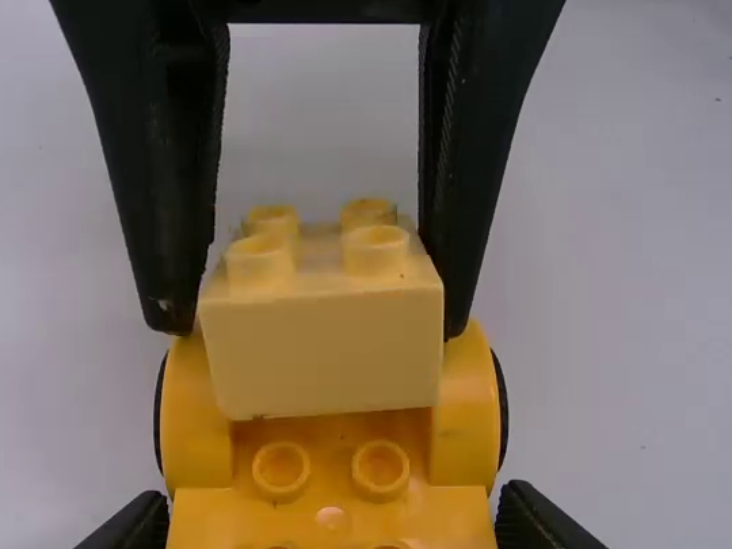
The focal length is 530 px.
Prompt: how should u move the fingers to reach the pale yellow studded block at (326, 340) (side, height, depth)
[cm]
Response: left: 0.1cm, up: 3.8cm and back: 0.4cm

